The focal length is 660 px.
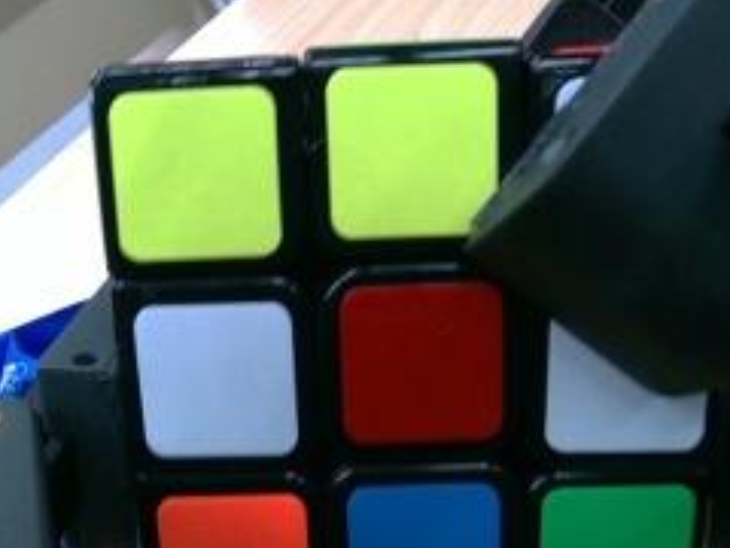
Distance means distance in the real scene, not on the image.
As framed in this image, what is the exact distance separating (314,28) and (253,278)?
0.438m

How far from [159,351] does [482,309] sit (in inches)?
1.32

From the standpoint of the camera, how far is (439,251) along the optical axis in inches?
2.59

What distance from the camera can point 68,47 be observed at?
5.055 feet

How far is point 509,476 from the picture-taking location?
0.070 metres

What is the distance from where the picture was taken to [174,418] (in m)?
0.070

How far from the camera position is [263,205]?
0.213ft

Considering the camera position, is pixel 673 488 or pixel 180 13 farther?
pixel 180 13

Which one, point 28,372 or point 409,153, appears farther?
point 28,372

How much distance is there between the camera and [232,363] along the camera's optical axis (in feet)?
0.224

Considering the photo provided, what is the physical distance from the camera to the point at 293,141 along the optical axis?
2.52 inches

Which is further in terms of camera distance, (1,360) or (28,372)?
(1,360)

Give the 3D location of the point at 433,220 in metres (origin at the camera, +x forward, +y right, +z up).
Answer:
(0.065, 0.007, 0.005)

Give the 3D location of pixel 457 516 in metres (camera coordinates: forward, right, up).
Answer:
(0.071, 0.010, -0.026)

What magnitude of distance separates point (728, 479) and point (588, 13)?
0.071 m

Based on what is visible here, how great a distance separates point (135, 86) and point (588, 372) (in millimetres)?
53

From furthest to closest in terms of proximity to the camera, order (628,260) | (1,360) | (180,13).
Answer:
1. (180,13)
2. (1,360)
3. (628,260)

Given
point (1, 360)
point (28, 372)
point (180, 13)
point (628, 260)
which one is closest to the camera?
point (628, 260)

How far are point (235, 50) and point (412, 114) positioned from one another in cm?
47.2

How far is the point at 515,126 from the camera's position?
0.064 metres

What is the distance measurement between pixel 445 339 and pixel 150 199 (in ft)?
0.108

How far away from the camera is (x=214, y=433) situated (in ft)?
0.230

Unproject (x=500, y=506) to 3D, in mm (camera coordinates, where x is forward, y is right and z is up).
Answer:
(70, 14, -25)
